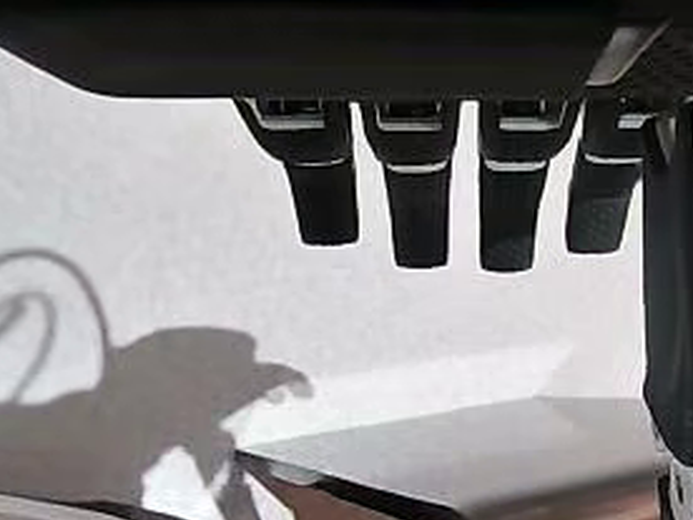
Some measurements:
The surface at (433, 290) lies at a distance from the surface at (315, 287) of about 102 millimeters.
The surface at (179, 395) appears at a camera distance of 590 millimeters.
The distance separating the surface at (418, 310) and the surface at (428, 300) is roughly 13 millimeters.
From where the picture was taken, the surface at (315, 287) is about 647 millimeters away.
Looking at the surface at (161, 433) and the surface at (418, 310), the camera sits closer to the surface at (161, 433).
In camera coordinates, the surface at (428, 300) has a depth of 677 millimeters.
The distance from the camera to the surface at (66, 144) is 613 millimeters.
